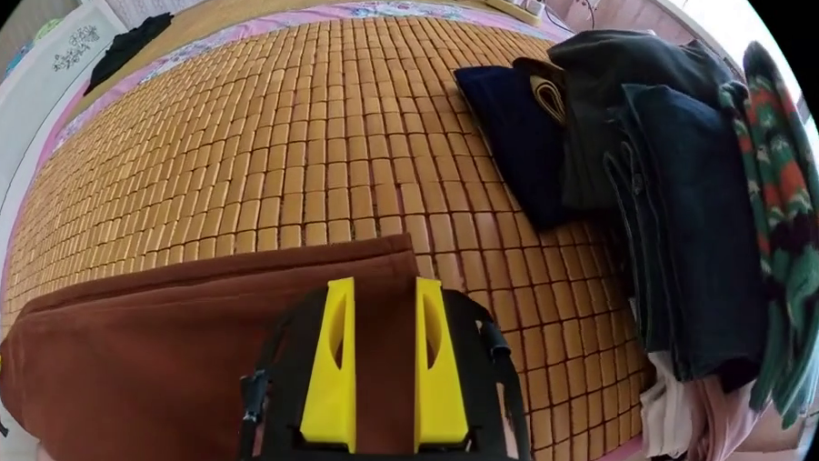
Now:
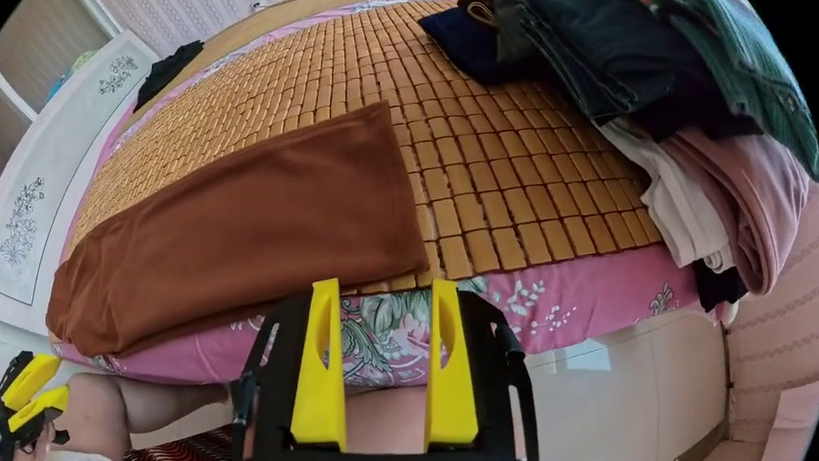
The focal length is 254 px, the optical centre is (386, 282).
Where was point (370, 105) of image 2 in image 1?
[391, 245]
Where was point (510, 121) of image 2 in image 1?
[557, 303]
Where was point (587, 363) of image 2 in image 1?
hidden
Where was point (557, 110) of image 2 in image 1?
[602, 279]
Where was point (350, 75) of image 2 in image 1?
[354, 151]
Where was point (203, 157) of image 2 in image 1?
[143, 241]
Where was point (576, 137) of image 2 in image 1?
[611, 325]
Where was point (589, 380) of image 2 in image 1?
hidden
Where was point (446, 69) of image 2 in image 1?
[491, 179]
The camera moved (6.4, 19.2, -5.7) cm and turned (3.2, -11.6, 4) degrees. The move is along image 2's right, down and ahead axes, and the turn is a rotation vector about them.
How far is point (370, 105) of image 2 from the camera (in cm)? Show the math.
Same point in image 1: (391, 245)
Lens distortion: too large to triangulate
Depth ≈ 26.5 cm
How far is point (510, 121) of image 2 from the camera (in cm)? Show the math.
Same point in image 1: (557, 303)
Lens distortion: too large to triangulate
Depth ≈ 22.6 cm
